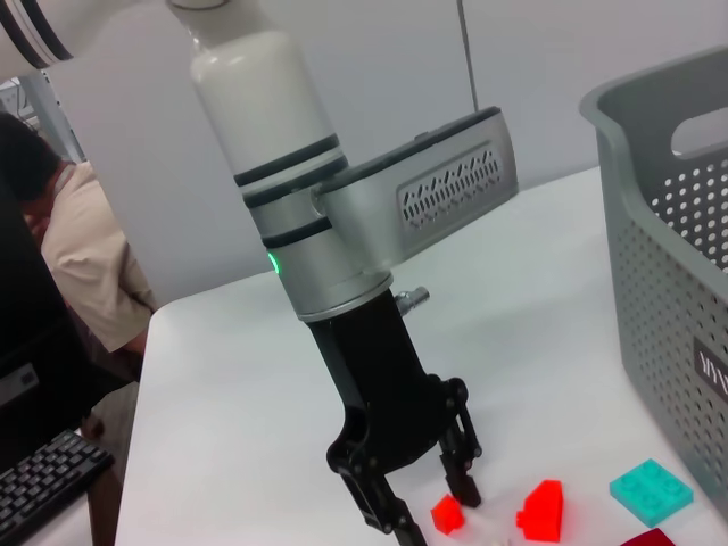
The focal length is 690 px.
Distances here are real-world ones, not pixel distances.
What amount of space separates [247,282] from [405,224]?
0.42 m

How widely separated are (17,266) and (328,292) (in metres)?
0.46

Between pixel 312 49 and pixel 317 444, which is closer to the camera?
pixel 317 444

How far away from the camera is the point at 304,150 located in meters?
0.32

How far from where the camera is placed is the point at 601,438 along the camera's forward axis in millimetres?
429

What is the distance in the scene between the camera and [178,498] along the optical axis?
0.47m

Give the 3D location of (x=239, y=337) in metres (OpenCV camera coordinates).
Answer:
(-0.120, 0.055, 0.628)

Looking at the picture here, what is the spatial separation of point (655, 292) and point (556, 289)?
0.696ft

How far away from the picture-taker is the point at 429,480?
433mm

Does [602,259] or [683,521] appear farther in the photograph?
[602,259]

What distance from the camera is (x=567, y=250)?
0.62m

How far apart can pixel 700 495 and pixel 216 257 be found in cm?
51.2

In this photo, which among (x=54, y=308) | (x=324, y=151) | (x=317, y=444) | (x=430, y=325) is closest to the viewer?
(x=324, y=151)

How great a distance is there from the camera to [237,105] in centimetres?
31.4

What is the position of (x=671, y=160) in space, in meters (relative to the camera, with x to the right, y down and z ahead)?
(0.188, -0.073, 0.435)

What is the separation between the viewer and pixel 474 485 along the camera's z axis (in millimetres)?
408

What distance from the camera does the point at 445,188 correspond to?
32.7cm
